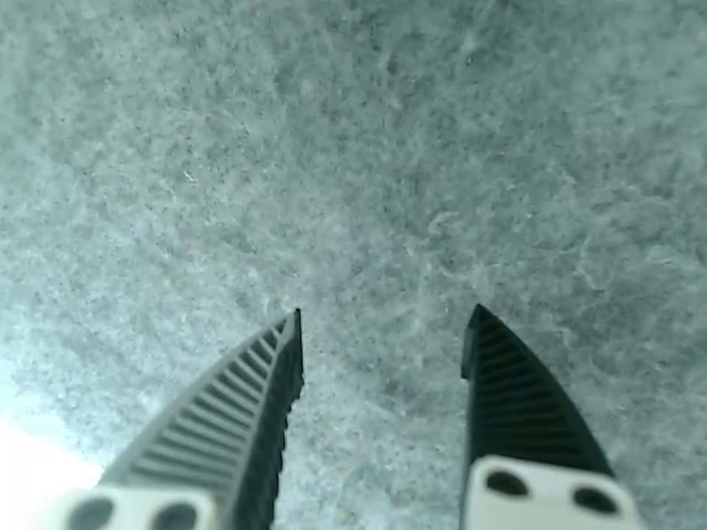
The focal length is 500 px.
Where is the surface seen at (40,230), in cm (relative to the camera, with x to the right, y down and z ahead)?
(-10.4, -1.2, 16.8)

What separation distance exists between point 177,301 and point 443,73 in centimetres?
11.6

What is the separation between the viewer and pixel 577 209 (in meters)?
0.165

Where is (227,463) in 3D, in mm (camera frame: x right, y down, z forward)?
(-20, 31, 80)

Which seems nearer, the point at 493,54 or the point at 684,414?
the point at 493,54

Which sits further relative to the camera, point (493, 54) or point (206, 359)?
point (206, 359)

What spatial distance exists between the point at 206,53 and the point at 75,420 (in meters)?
0.142

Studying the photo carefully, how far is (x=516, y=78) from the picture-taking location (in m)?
0.153

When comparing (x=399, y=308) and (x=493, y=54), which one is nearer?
(x=493, y=54)

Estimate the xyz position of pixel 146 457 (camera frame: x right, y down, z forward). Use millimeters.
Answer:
(-33, 30, 80)

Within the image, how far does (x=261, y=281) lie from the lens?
0.565 ft

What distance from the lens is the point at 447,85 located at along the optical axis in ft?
0.502

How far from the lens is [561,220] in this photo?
0.544 feet

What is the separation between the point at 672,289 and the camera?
174 mm

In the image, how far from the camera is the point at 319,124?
6.16 inches

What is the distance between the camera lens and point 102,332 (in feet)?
0.587

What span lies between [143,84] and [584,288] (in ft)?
0.523

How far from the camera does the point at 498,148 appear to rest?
6.24 inches

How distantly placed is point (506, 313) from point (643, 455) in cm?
8.5

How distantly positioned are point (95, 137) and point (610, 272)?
0.175 metres
